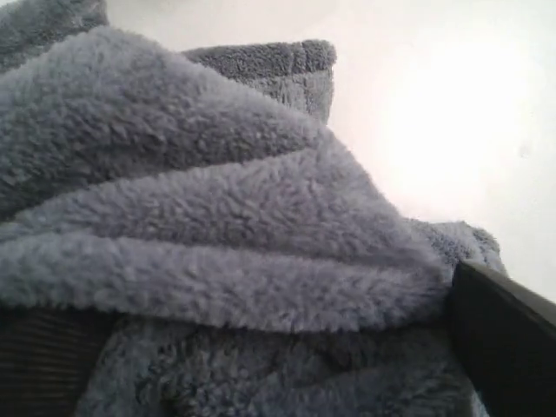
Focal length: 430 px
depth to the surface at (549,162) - 22.8 centimetres
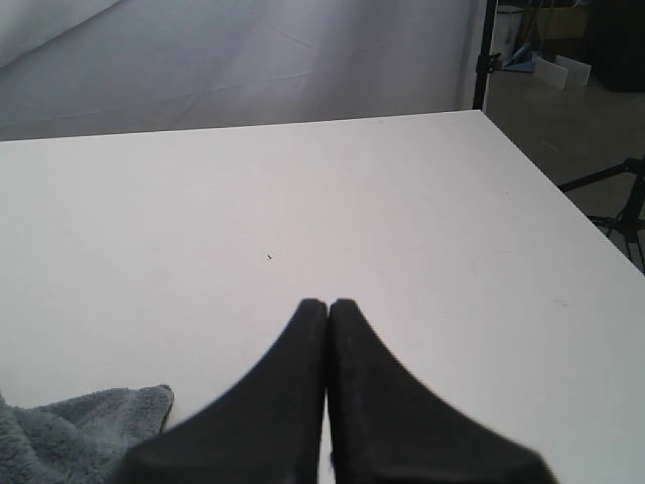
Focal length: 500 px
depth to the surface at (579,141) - 234.0 centimetres
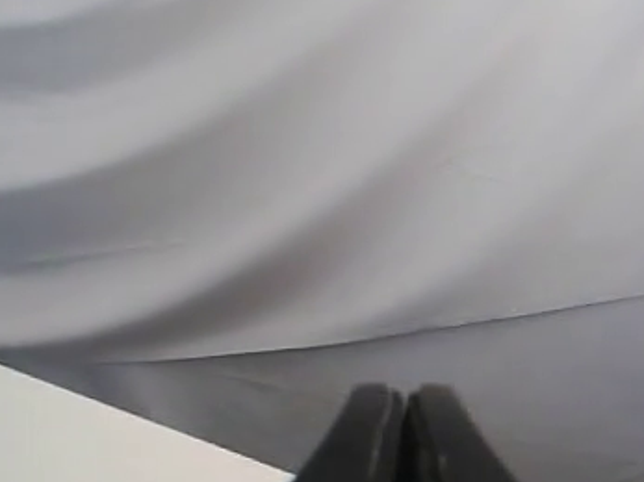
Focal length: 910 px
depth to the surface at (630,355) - 119.1 centimetres
